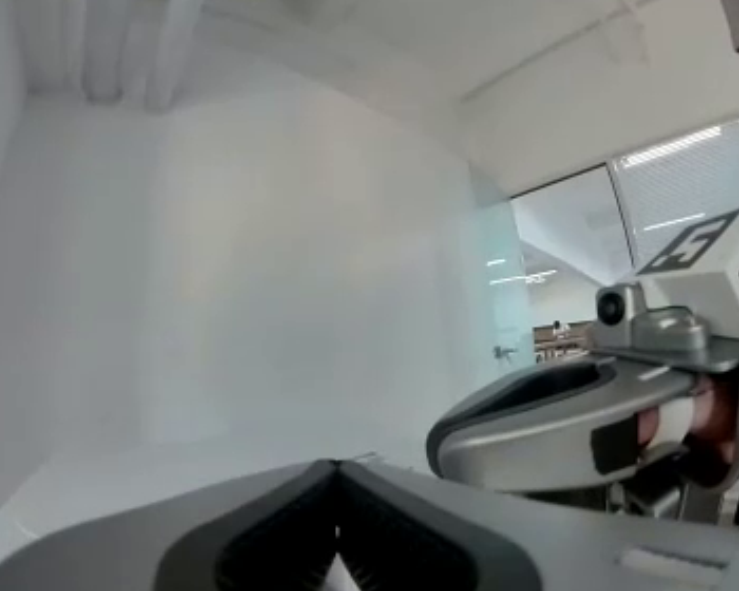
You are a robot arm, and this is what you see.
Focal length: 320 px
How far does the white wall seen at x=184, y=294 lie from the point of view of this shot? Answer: Approx. 0.96 meters.
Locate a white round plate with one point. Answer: I can't see the white round plate here.
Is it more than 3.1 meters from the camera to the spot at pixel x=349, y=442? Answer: No.
